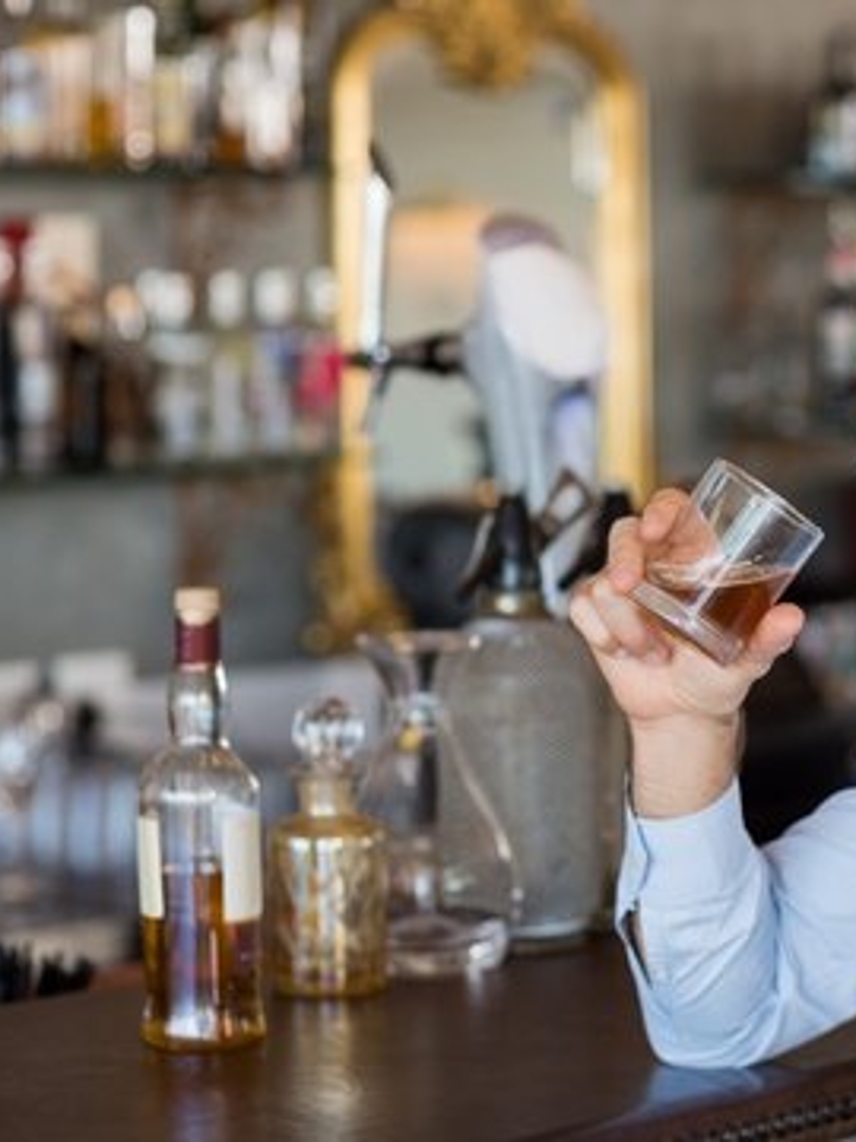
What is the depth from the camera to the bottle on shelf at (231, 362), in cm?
567.2
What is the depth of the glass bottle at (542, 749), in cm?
251.2
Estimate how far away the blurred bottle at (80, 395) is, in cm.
539.5
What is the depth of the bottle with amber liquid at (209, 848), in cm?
214.6
